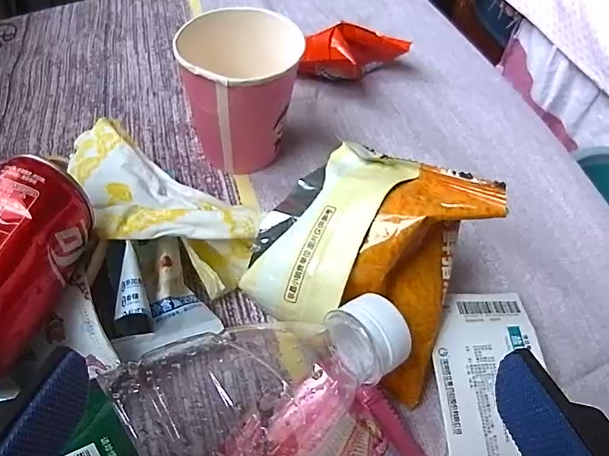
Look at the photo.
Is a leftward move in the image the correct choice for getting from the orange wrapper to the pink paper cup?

Yes

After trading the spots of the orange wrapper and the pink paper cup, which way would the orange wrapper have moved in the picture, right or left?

Left

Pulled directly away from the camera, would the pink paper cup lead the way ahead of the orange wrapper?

No

